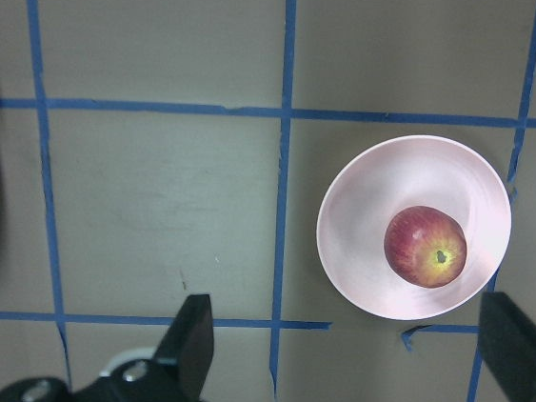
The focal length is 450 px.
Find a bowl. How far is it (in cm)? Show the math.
Pixel: (432, 170)
Opposite edges: (317, 227), (510, 227)
Span in the image = 510 - 317 = 193 px
Physical span: about 19.6 cm
Depth = focal length * physical span / span in the image = 450 * 19.6 / 193 = 45.7 cm
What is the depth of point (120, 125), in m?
0.439
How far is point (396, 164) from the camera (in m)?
0.451
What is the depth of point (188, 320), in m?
0.127
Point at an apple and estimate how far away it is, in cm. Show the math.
Pixel: (426, 249)
Opposite edges: (384, 246), (466, 246)
Span in the image = 466 - 384 = 82 px
Physical span: about 7.7 cm
Depth = focal length * physical span / span in the image = 450 * 7.7 / 82 = 42.3 cm
